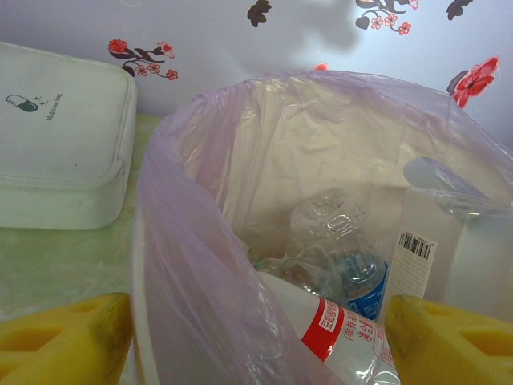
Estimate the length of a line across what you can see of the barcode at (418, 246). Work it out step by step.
Real span ≈ 2.2 cm
Edge pixels: (400, 237), (429, 251)
Span in the image = √((429 − 400)² + (251 − 237)²) = 32 px
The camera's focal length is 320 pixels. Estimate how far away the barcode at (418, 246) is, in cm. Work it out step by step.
Depth = focal length × real span / span in the image = 320 × 2.2 / 32 = 22.0 cm
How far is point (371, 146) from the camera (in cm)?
24.2
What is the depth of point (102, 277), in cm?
37.0
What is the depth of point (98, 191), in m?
0.355
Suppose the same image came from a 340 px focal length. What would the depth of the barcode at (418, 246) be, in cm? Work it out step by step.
Depth = focal length × real span / span in the image = 340 × 2.2 / 32 = 23.4 cm
